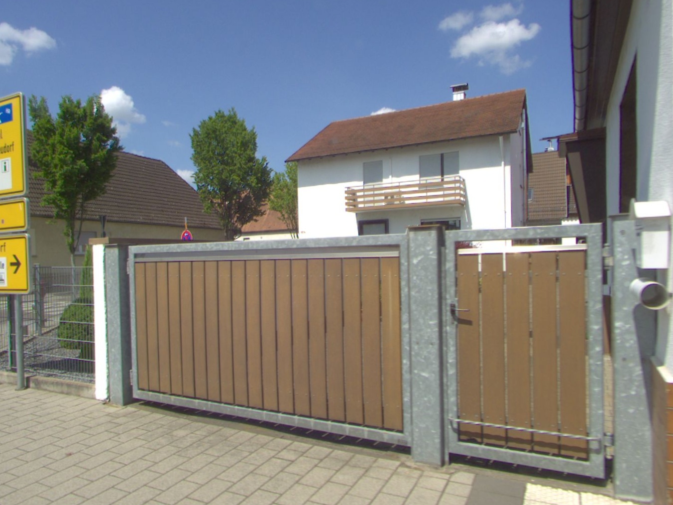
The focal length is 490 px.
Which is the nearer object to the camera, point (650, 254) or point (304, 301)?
point (650, 254)

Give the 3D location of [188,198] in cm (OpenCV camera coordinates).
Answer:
(-1126, -394, 3630)

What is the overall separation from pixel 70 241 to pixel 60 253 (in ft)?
9.05

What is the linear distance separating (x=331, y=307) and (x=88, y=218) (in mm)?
25938

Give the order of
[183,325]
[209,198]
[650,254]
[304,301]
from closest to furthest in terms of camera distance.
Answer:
[650,254] → [304,301] → [183,325] → [209,198]

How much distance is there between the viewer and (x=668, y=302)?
2751 millimetres

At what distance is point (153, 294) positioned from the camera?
471 centimetres

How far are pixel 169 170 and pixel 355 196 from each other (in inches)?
786

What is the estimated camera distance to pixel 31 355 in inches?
271

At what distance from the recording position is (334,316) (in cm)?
386

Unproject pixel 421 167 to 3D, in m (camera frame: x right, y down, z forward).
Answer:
(3.81, -3.71, 22.85)

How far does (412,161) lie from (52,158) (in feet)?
53.0

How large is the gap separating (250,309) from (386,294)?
123 cm

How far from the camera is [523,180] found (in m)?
27.2

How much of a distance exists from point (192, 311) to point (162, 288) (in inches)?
17.0

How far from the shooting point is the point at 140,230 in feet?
97.7

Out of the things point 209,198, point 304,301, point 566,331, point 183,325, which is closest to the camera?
point 566,331

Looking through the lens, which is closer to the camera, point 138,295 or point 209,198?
point 138,295

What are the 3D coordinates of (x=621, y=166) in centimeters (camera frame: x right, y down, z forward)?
(301, -88, 557)

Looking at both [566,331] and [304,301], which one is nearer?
[566,331]

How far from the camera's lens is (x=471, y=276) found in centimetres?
345

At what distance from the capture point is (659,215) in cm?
262

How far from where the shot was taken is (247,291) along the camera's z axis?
421 cm
